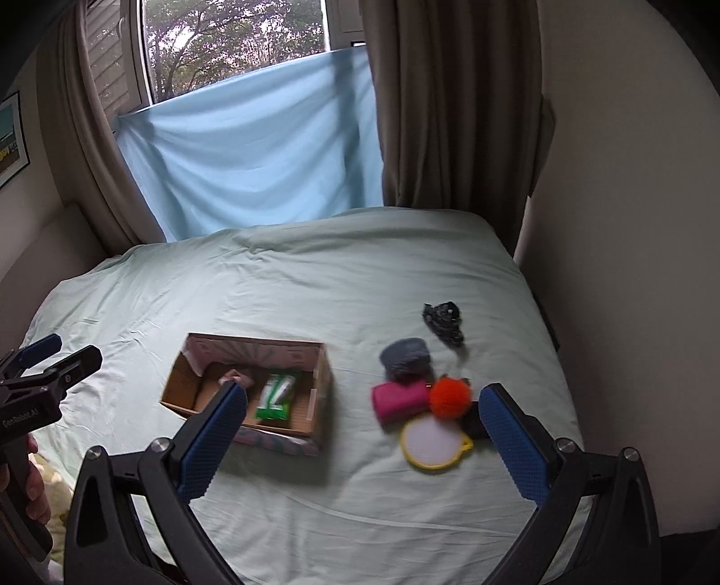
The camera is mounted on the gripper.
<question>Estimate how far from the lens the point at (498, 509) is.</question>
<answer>By my estimate, the point at (498, 509) is 30 cm from the camera.</answer>
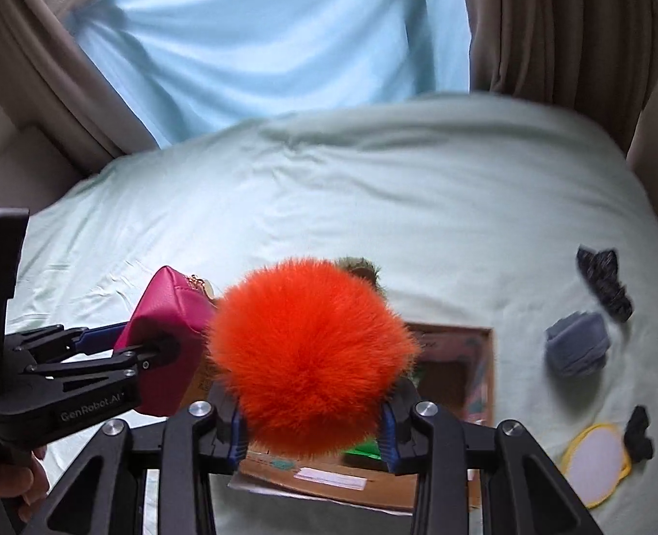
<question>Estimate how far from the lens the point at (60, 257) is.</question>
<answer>By my estimate, the point at (60, 257) is 61 cm from the camera.</answer>
